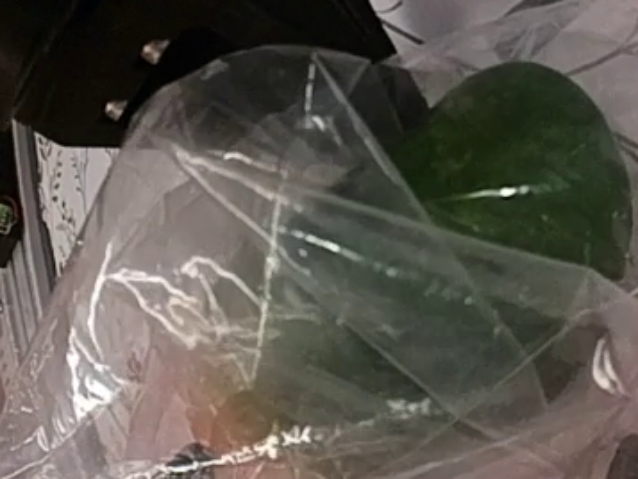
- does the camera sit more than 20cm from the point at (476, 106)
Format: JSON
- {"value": false}
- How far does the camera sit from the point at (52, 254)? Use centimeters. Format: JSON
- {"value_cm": 33.6}
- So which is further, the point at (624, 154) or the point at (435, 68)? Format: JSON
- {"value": "point at (435, 68)"}
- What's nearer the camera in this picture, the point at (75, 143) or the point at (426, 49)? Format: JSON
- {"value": "point at (75, 143)"}
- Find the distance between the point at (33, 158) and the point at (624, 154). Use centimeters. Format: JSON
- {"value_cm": 35.4}
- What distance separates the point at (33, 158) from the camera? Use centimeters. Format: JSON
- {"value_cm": 36.4}
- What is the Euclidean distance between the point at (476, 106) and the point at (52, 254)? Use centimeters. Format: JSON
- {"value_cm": 30.2}
